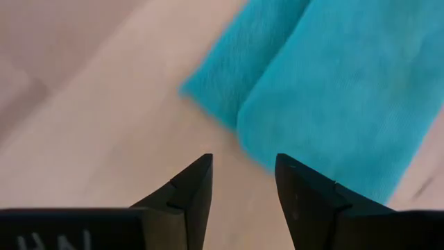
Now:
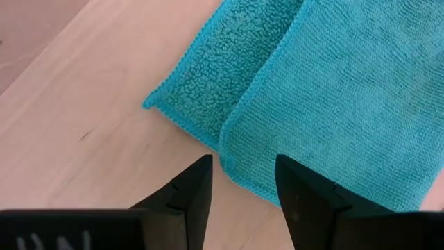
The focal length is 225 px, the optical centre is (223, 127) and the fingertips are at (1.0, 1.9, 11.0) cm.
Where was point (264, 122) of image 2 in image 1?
[272, 109]
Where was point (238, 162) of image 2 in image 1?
[252, 140]
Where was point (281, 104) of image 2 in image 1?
[286, 94]
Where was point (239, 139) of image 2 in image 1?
[253, 122]
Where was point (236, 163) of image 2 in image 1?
[250, 142]
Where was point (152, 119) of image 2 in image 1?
[184, 102]
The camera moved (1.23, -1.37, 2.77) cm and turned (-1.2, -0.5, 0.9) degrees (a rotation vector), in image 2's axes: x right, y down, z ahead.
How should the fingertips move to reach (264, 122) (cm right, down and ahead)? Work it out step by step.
Same point in image 1: (272, 109)
Lens distortion: small
With the camera's turn undone = (272, 109) rotated by (1.2, 0.5, -0.9) degrees = (274, 103)
Parallax in y = 103 - 122 = -19 px
Pixels from centre = 103 - 127 = -24 px
Depth = (focal length * move down - pixels from centre * move ahead) / parallax = (225 * (-1.37) - (-24) * 2.77) / (-19) = (-308.25 - (-66.48)) / (-19) = -241.77 / (-19) = 12.7 cm
Right of the camera = (x - centre x) * depth / focal length = (264 - 223) * 12.7 / 225 = 2.3 cm
Down from the camera = (y - centre y) * depth / focal length = (122 - 127) * 12.7 / 225 = -0.3 cm
From the fingertips = (right, down, depth) - fingertips = (2.3, -0.3, 12.7) - (1.0, 1.9, 11.0) = (1.3, -2.2, 1.7) cm
Would the fingertips close on that exact spot? no
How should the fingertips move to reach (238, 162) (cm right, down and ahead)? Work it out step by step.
Same point in image 1: (252, 140)
Lens distortion: small
With the camera's turn undone = (252, 140) rotated by (1.2, 0.5, -0.9) degrees = (254, 135)
Parallax in y = 135 - 162 = -27 px
Pixels from centre = 135 - 127 = 8 px
Depth = (focal length * move down - pixels from centre * move ahead) / parallax = (225 * (-1.37) - 8 * 2.77) / (-27) = (-308.25 - 22.16) / (-27) = -330.41 / (-27) = 12.2 cm
Right of the camera = (x - centre x) * depth / focal length = (238 - 223) * 12.2 / 225 = 0.8 cm
Down from the camera = (y - centre y) * depth / focal length = (162 - 127) * 12.2 / 225 = 1.9 cm
From the fingertips = (right, down, depth) - fingertips = (0.8, 1.9, 12.2) - (1.0, 1.9, 11.0) = (-0.2, 0.0, 1.2) cm
Would the fingertips close on that exact spot? maybe
